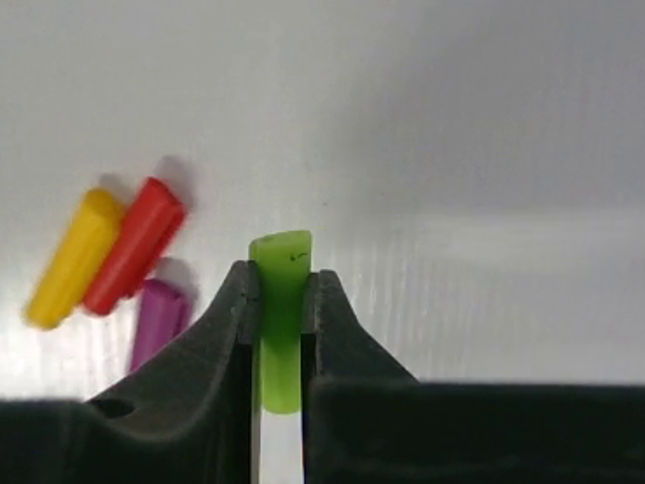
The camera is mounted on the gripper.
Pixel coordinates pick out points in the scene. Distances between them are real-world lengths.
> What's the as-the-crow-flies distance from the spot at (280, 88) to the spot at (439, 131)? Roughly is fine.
4 cm
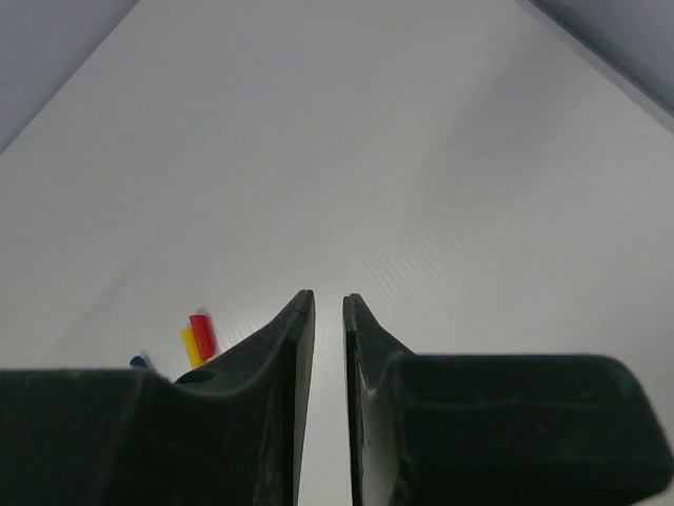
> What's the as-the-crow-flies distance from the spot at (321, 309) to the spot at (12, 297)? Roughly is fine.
42 cm
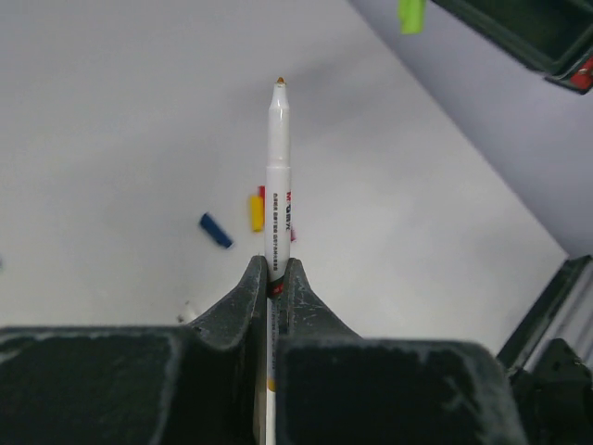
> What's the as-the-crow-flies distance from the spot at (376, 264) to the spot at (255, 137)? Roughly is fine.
21 cm
